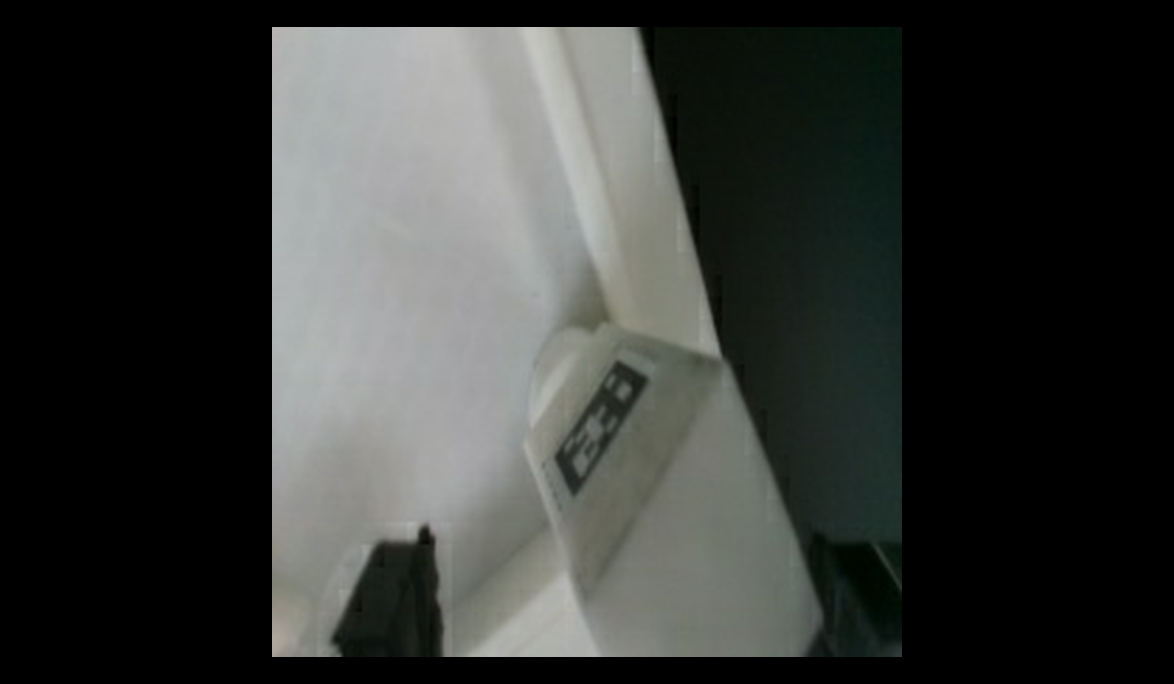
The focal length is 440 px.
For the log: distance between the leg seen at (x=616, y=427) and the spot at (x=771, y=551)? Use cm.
3.4

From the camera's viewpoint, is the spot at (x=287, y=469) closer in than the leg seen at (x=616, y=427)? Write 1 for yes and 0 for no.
0

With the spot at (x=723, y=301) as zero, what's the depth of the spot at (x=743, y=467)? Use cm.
-9.1

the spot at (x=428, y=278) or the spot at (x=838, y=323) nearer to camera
spot at (x=428, y=278)

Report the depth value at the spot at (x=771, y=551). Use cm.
8.4

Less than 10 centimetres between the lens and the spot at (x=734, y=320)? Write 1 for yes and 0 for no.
0

